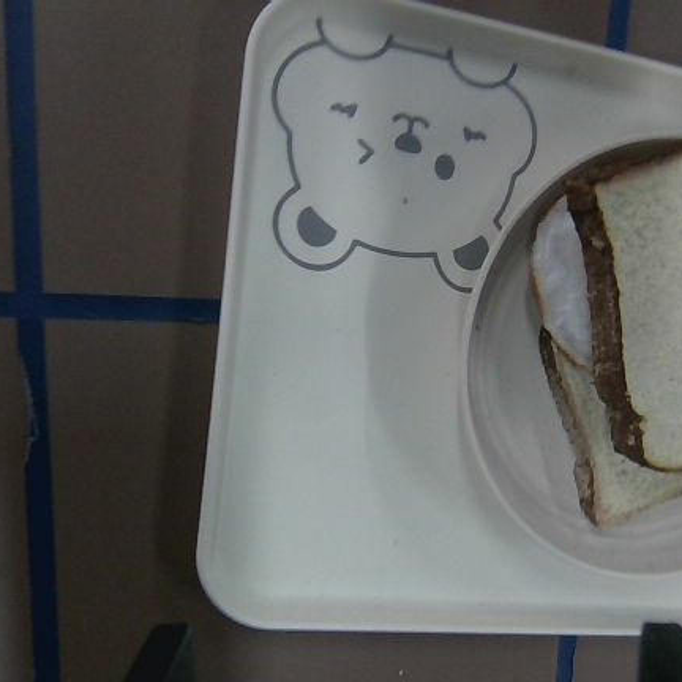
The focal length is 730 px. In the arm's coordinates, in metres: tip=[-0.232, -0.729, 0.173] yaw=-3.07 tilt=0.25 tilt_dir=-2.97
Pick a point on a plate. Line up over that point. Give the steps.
Plate: pixel (512, 419)
Spot straight below the gripper: (291, 482)
Offset right in the picture ≈ 0.103 m
Offset up in the picture ≈ 0.023 m
Picture right, in the arm's axes = (cos(yaw), sin(yaw)) = (cos(-3.07), sin(-3.07)) = (-0.997, -0.072)
Picture up, in the arm's axes = (-sin(yaw), cos(yaw)) = (0.072, -0.997)
Move = offset right × picture right + offset up × picture up = 0.103 × (-0.997, -0.072) + 0.023 × (0.072, -0.997) = (-0.101, -0.030) m
New position = tip + move = (-0.232, -0.729) + (-0.101, -0.030) = (-0.333, -0.759) m
Distance to move = √((-0.101)² + (-0.030)²) = 0.105 m
Already lined up (within 0.02 m)? 0.105 ≥ 0.02, so no
